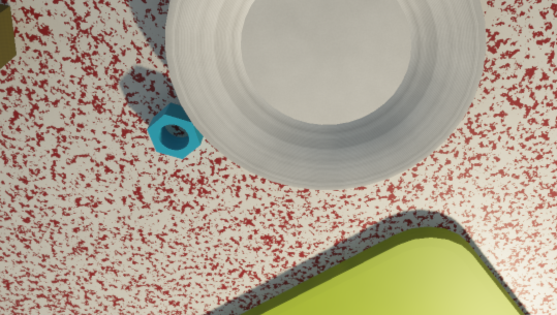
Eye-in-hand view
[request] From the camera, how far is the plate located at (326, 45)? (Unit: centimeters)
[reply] about 28.5 cm
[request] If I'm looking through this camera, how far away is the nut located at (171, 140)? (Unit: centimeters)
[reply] about 32.3 cm
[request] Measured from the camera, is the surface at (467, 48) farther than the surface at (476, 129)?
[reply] no
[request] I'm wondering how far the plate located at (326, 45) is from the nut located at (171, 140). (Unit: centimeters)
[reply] about 10.5 cm
